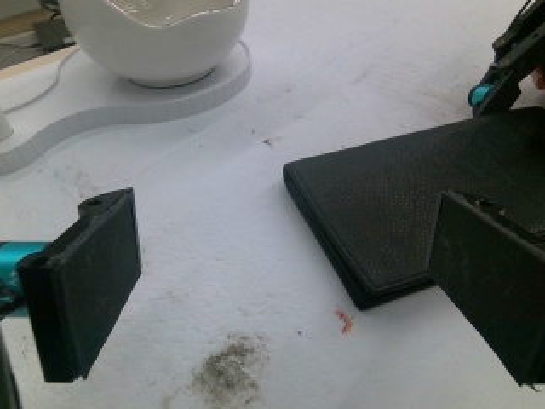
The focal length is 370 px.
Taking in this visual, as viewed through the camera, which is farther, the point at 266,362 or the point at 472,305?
the point at 266,362

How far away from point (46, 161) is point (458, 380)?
26.4cm

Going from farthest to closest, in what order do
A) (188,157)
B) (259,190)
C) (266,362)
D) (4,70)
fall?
(4,70) > (188,157) > (259,190) > (266,362)

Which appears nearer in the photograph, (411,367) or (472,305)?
(472,305)

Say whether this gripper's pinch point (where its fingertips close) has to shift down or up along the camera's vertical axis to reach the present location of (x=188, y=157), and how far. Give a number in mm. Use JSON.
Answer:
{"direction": "up", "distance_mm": 39}

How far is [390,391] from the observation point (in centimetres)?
14.6

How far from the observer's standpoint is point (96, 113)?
0.871 ft

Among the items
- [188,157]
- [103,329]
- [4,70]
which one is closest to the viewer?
[103,329]

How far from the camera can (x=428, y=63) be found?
1.169 feet

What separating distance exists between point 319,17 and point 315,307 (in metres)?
0.383

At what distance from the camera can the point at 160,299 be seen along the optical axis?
17.1 centimetres

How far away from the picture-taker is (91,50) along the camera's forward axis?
25.2cm

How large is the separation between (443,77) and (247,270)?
26.6 centimetres

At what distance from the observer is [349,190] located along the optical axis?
8.06 inches

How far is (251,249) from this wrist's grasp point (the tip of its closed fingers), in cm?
8.2

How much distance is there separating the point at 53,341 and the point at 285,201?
0.163 meters

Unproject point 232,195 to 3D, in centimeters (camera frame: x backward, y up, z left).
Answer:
(-22.2, 0.6, 2.4)

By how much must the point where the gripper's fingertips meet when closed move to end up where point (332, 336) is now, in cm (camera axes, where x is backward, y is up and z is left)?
(-4.8, -5.0, -2.3)

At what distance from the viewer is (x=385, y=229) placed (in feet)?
0.610

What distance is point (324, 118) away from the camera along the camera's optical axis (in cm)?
28.5

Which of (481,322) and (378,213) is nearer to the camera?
(481,322)

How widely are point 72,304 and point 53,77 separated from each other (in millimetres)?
317

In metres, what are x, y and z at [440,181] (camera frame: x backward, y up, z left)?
(-0.211, 0.013, -0.093)

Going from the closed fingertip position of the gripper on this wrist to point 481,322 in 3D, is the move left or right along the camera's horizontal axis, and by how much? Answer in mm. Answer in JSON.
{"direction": "right", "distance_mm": 44}

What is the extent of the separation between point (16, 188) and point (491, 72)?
0.329 meters

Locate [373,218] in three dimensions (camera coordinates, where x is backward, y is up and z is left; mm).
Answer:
(-190, -7, -51)

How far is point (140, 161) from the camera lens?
244 mm
